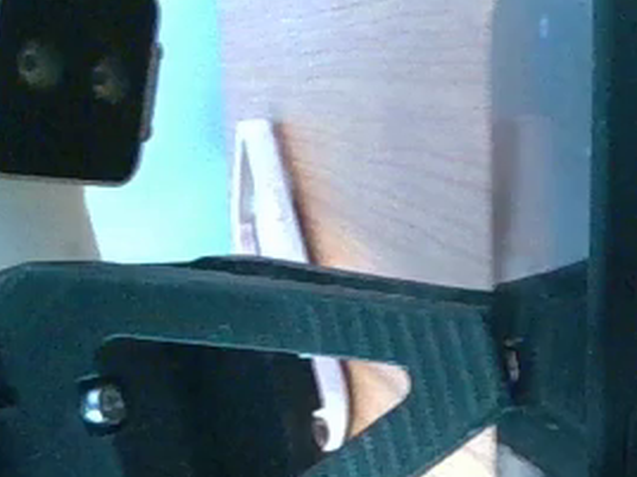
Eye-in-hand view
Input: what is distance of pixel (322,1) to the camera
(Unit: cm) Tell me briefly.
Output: 31.7 centimeters.
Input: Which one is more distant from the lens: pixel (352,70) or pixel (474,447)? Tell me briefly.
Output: That would be pixel (352,70).
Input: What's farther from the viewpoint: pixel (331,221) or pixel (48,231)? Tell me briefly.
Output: The more distant is pixel (331,221).
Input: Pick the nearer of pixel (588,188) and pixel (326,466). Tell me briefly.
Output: That's pixel (588,188).
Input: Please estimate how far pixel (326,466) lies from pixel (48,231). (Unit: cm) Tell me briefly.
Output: It's about 9.3 centimeters.
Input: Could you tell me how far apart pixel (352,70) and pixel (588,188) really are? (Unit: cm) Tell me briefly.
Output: My estimate is 20.6 centimeters.
